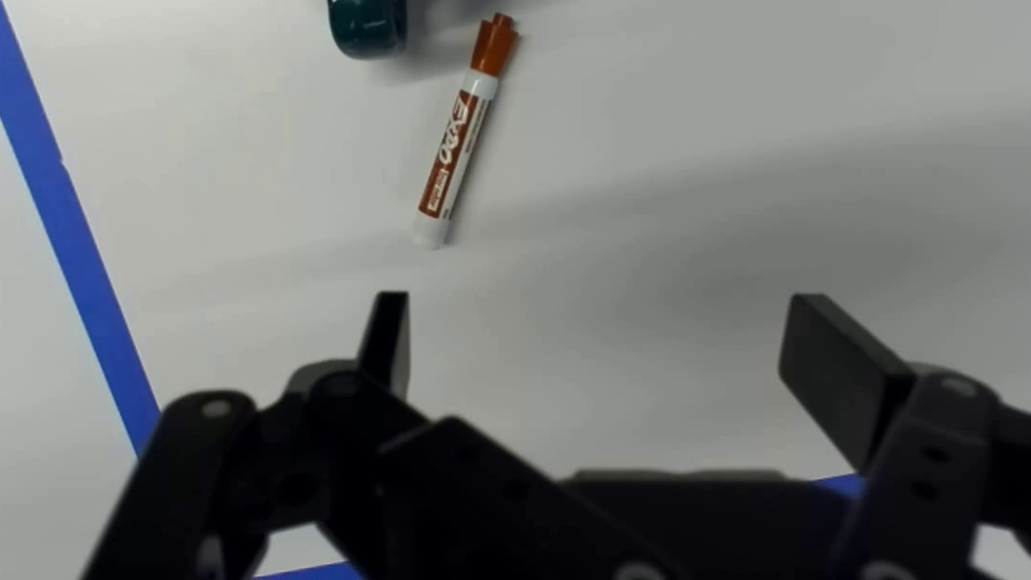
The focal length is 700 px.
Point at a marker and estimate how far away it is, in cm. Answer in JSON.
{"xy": [494, 43], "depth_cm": 33.9}
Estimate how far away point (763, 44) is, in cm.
34.6
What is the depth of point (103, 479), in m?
0.432
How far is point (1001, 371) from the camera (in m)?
0.396
